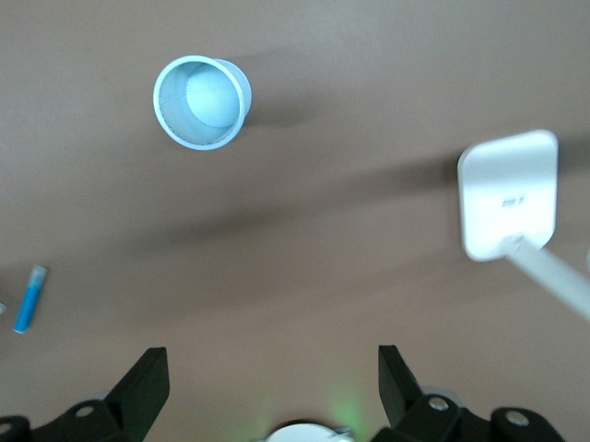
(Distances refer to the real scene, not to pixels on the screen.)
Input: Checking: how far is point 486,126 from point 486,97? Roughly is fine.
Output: 4 cm
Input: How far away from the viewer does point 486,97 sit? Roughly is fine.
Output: 43 cm
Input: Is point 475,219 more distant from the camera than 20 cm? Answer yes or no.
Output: yes
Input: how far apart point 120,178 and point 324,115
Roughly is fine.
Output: 28 cm
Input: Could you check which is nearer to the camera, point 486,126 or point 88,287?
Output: point 486,126
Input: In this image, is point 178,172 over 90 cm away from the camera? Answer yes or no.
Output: no
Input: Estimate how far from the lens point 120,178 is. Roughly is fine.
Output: 48 cm
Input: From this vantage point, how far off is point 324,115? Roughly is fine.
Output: 44 cm
